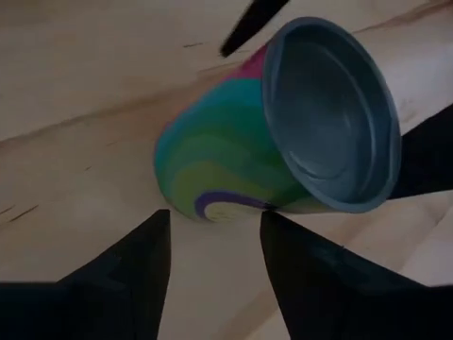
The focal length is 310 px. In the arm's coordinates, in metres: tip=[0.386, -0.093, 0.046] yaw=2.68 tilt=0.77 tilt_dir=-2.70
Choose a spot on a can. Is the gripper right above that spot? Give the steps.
Can: pixel (282, 144)
Spot straight below the gripper: (162, 230)
Offset right in the image ≈ -0.003 m
Offset up in the image ≈ 0.020 m
Image right, in the arm's axes = (cos(yaw), sin(yaw)) = (cos(2.68), sin(2.68)) = (-0.895, 0.445)
Image up, in the arm's axes = (-sin(yaw), cos(yaw)) = (-0.445, -0.895)
Move = offset right * image right + offset up * image up = -0.003 * (-0.895, 0.445) + 0.020 * (-0.445, -0.895) = (-0.006, -0.019) m
Target = tip + move = (0.386, -0.093) + (-0.006, -0.019) = (0.380, -0.112) m
Distance to move = sqrt((-0.006)^2 + (-0.019)^2) = 0.01992 m
Lined up (within 0.02 m)? 0.01992 < 0.02, so yes
